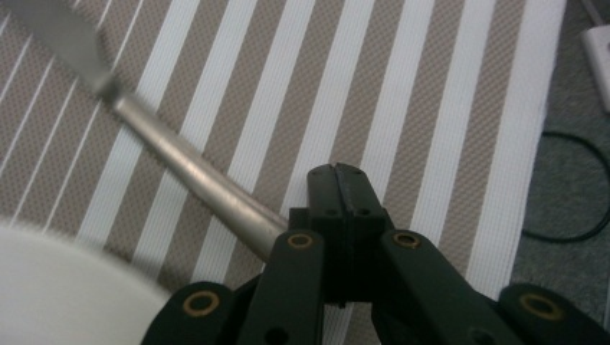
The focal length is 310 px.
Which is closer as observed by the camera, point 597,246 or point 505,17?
point 505,17

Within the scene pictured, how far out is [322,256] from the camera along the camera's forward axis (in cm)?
6.5

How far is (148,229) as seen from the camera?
0.113 meters

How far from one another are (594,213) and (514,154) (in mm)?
874

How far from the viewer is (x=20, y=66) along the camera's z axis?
124mm

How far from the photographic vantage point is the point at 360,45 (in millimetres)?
122

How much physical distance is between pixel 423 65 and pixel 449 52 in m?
0.012

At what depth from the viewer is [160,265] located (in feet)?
0.363

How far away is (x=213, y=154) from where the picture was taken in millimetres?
116

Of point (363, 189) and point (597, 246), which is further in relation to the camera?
point (597, 246)

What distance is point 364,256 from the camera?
0.251ft

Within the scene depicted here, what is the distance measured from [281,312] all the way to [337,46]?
0.338 ft

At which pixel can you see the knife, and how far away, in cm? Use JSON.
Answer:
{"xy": [189, 173], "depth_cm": 11.3}

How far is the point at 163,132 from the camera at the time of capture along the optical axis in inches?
4.57

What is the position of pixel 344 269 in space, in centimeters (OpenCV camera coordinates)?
(1.0, 2.4, 7.6)

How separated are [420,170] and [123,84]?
0.119m

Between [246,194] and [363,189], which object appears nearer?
[363,189]

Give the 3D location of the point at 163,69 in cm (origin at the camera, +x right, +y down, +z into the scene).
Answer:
(-5.5, -4.0, 12.2)
